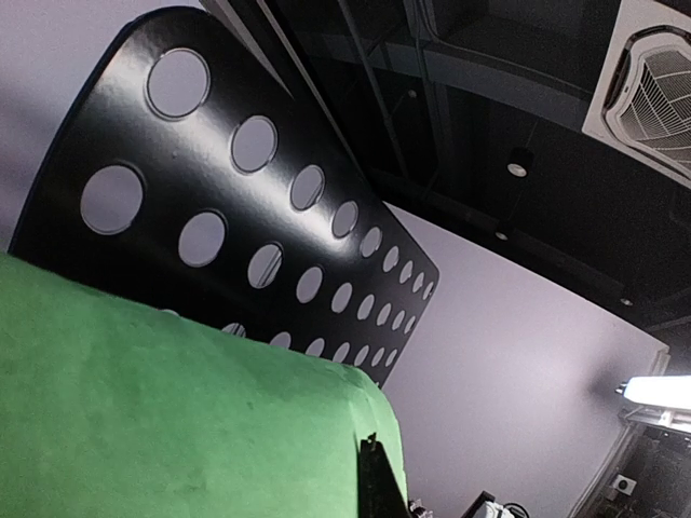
### Of the surface at (652, 270) and the surface at (571, 438), which is a longer way from the camera?
It would be the surface at (652, 270).

### Can you measure the surface at (261, 275) to the surface at (607, 81)? Give it in inches. Round it.
About 69 inches.

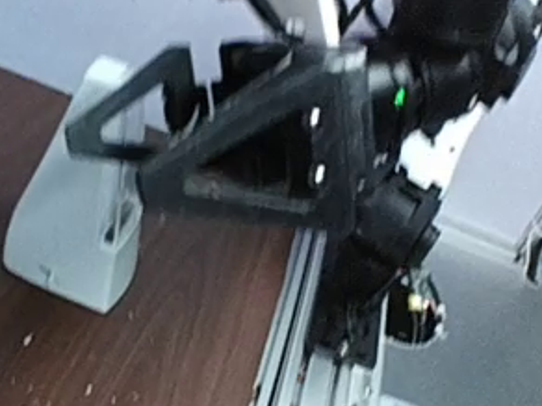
### Of the surface at (379, 199) and the surface at (348, 134), which is a longer way from the camera?
It would be the surface at (379, 199).

### Can you measure the surface at (500, 67) to the surface at (167, 21)? Give it in inches. Round it.
About 20 inches.

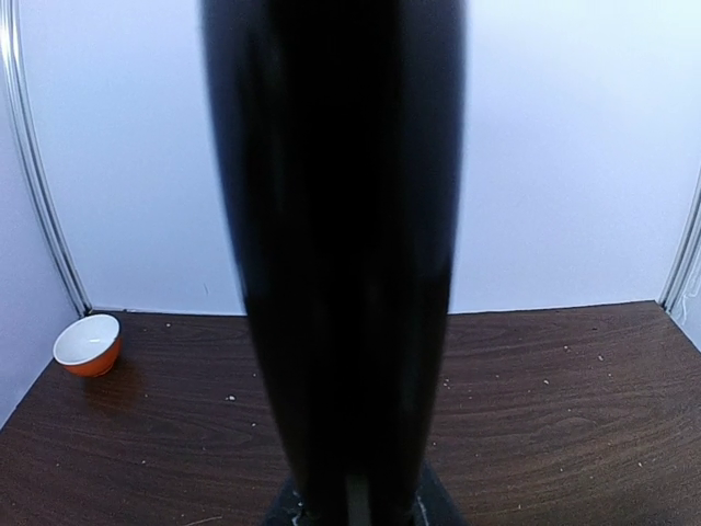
### Of the surface at (117, 236) and the surface at (542, 398), which is a longer way from the camera?
It would be the surface at (117, 236).

### Can you measure the surface at (532, 391) to the surface at (627, 343)? Give it in inches. Round it.
About 9 inches.

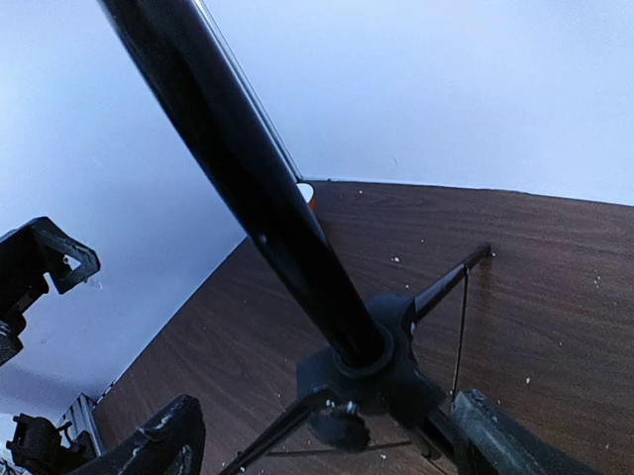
### Of the surface at (488, 259) and the surface at (327, 95), which is a longer way from the camera?
It would be the surface at (327, 95).

### Can you measure the surface at (328, 368) to the surface at (488, 259)? Give it in inches. Round it.
About 13 inches.

